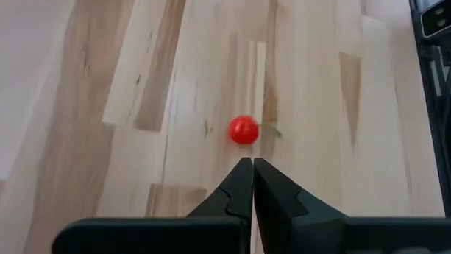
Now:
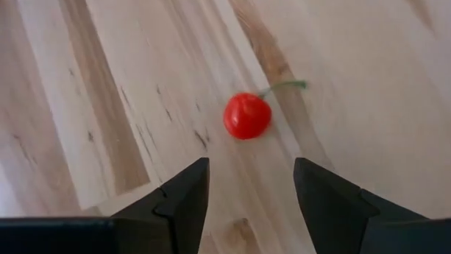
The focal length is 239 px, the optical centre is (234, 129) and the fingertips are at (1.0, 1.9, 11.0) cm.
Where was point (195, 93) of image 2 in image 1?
[217, 102]
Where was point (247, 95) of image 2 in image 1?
[251, 119]
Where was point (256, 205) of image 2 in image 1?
[217, 185]
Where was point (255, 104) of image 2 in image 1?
[252, 127]
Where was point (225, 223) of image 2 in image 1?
[193, 186]
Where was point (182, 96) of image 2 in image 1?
[209, 97]
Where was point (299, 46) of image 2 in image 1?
[288, 113]
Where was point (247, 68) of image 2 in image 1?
[254, 107]
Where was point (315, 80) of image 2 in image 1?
[286, 136]
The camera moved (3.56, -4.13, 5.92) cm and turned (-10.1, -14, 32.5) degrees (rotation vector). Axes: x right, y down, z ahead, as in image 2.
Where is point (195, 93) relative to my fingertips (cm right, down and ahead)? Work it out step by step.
Same point in image 1: (217, 102)
Lens distortion: small
With the camera's turn undone = (217, 102) rotated by (10.1, 14, -32.5) degrees = (249, 57)
Parallax in x = 249 - 195 = 54 px
Pixels from centre = 249 - 234 = 15 px
Depth = (focal length × move right - pixels from centre × move ahead) / parallax = (239 × 3.56 - 15 × 5.92) / 54 = (850.84 - 88.8) / 54 = 762.04 / 54 = 14.1 cm
Right of the camera = (x - centre x) × depth / focal length = (195 - 234) × 14.1 / 239 = -2.3 cm
Down from the camera = (y - centre y) × depth / focal length = (93 - 129) × 14.1 / 239 = -2.1 cm
Offset = (right, down, depth) - fingertips = (-2.3, -2.1, 14.1) - (1.0, 1.9, 11.0) = (-3.3, -4.0, 3.1) cm
Between the fingers? no
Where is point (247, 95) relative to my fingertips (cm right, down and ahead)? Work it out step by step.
Same point in image 1: (251, 119)
Lens distortion: small
With the camera's turn undone = (251, 119) rotated by (10.1, 14, -32.5) degrees = (289, 52)
Parallax in y = 52 - 95 = -43 px
Pixels from centre = 52 - 129 = -77 px
Depth = (focal length × move down - pixels from centre × move ahead) / parallax = (239 × (-4.13) - (-77) × 5.92) / (-43) = (-987.07 - (-455.84)) / (-43) = -531.23 / (-43) = 12.4 cm
Right of the camera = (x - centre x) × depth / focal length = (247 - 234) × 12.4 / 239 = 0.7 cm
Down from the camera = (y - centre y) × depth / focal length = (95 - 129) × 12.4 / 239 = -1.8 cm
Offset = (right, down, depth) - fingertips = (0.7, -1.8, 12.4) - (1.0, 1.9, 11.0) = (-0.3, -3.7, 1.4) cm
Between the fingers? no
